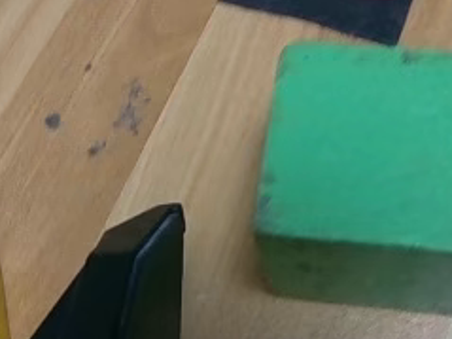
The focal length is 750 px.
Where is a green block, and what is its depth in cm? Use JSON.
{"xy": [375, 173], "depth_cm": 13.1}
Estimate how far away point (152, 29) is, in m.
0.195
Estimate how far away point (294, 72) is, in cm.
14.1
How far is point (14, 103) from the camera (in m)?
0.187
